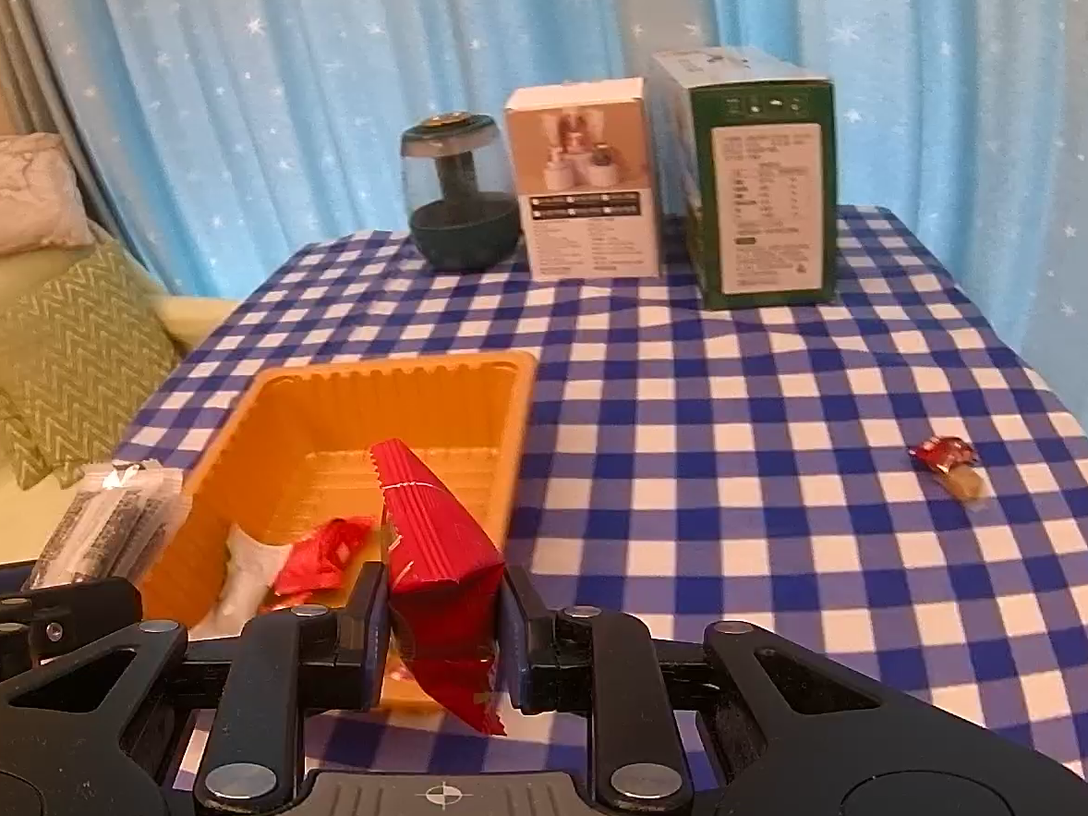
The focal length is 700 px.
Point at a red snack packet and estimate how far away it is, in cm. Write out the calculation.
Position in the image: (318, 558)
Edges: (295, 542), (345, 569)
Size in the image = √((345 - 295)² + (569 - 542)²) = 57 px
Physical size ≈ 3.6 cm
Distance from the camera = focal length × physical size / size in the image = 700 × 3.6 / 57 = 44.2 cm
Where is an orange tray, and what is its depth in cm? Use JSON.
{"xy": [287, 462], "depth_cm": 51.4}
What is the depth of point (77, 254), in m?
1.312
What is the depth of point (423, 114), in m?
0.972
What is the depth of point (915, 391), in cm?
43.1
